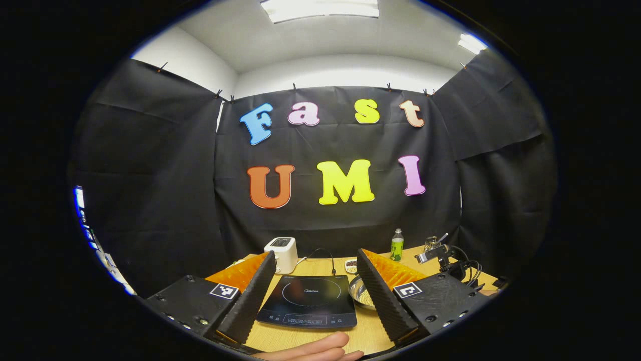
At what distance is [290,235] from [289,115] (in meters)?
0.937

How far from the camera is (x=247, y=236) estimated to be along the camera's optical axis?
3.098 ft

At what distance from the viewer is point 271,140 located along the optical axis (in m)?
1.028

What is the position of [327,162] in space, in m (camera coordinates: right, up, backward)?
(0.053, 0.149, -1.007)

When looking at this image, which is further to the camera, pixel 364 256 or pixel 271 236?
pixel 271 236

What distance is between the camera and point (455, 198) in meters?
0.835

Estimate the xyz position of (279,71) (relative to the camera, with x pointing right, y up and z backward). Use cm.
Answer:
(-45.0, 143.5, -134.5)

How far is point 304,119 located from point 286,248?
0.929m

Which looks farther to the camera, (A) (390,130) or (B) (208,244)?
(A) (390,130)

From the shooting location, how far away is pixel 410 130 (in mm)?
990

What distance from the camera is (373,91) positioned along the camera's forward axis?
41.91 inches

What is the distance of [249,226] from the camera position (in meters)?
0.942

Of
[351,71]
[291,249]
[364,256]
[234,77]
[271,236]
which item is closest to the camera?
[364,256]

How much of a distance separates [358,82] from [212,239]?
1806mm

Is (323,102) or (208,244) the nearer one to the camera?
(208,244)

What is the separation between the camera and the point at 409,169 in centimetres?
95.1

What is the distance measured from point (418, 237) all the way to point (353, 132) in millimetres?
913

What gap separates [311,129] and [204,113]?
84.9 centimetres

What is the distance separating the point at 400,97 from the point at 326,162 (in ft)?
3.068

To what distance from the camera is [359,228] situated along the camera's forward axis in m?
0.922

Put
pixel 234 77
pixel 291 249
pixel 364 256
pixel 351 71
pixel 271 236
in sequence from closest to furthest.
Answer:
pixel 364 256 < pixel 291 249 < pixel 271 236 < pixel 351 71 < pixel 234 77

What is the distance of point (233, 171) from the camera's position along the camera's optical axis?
3.219ft

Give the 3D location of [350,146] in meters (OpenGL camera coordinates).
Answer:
(0.211, 0.280, -1.019)
